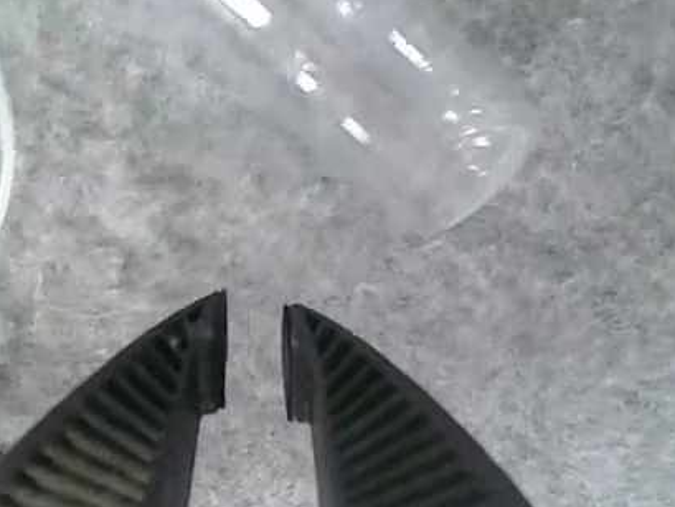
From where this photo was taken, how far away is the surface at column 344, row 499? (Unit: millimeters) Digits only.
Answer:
92
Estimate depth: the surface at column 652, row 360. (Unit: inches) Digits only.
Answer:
9.5
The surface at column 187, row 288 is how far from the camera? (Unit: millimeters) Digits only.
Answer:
227
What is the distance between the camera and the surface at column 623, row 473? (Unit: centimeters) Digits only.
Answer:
26.3
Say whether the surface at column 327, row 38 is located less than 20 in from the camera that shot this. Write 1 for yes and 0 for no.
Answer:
1
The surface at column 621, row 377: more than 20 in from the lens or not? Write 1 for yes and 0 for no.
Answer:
0
